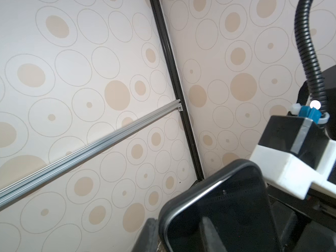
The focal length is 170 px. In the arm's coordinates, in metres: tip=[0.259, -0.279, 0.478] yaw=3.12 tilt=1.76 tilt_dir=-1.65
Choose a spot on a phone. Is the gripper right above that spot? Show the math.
Phone: at (244, 214)
Going straight down, the gripper lands at: (175, 228)
Error right in the picture ≈ 0.042 m
Error up in the picture ≈ 0.016 m
Picture right, in the arm's axes = (cos(yaw), sin(yaw)) = (cos(3.12), sin(3.12)) = (-1.000, 0.022)
Picture up, in the arm's axes = (-sin(yaw), cos(yaw)) = (-0.022, -1.000)
Move = error right × picture right + error up × picture up = 0.042 × (-1.000, 0.022) + 0.016 × (-0.022, -1.000) = (-0.042, -0.015) m
New position = tip + move = (0.259, -0.279) + (-0.042, -0.015) = (0.217, -0.294) m
Distance to move = √((-0.042)² + (-0.015)²) = 0.045 m
Lined up (within 0.02 m)? 0.045 ≥ 0.02, so no
